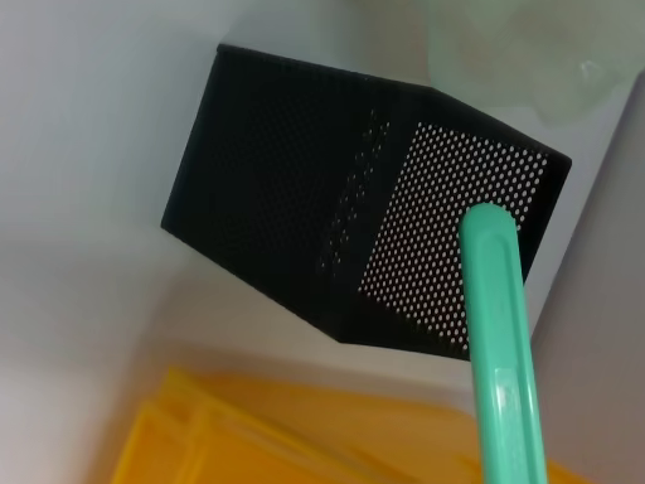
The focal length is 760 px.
Q: Estimate, in the real 3D scene, the distance from the surface at (116,252) to the surface at (510,182). Measure in centimeters. Answer in JSON.
A: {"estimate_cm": 13.9}
Q: camera-to-surface at (436,427) minus camera-to-surface at (136,401), in centimeters? Answer in JSON.
A: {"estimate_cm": 6.3}
Q: Which one is more distant from the lens: the surface at (601,63) or the surface at (627,398)? Answer in JSON.
A: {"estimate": "surface at (627,398)"}
Q: is the surface at (116,252) nearer to camera compared to the surface at (549,450)
Answer in JSON.
A: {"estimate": true}
Q: I'd like the distance from the camera to the surface at (510,182). Measure in centimeters. Answer in JSON.
A: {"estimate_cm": 25.1}
